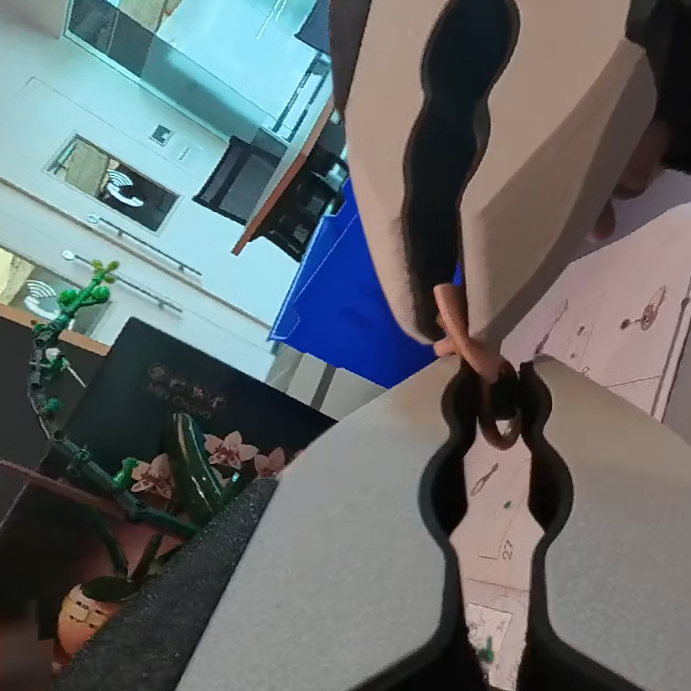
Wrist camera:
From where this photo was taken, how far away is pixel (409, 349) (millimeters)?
470
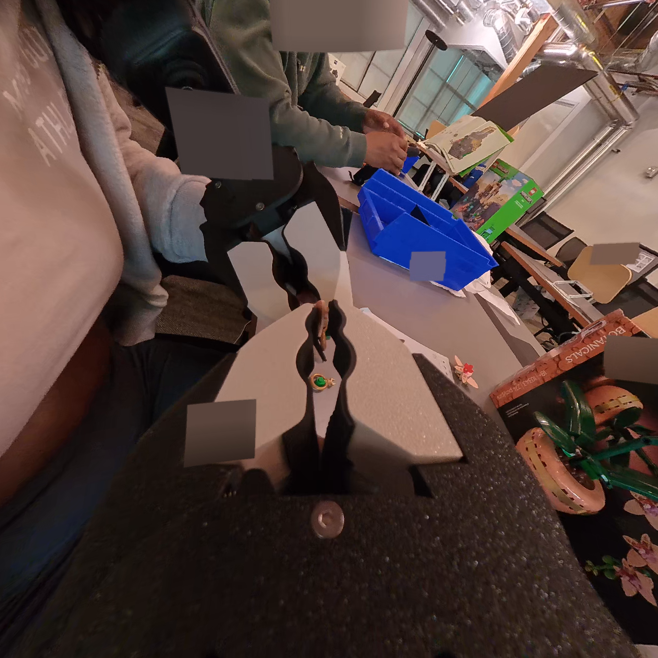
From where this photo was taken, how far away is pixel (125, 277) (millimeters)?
313
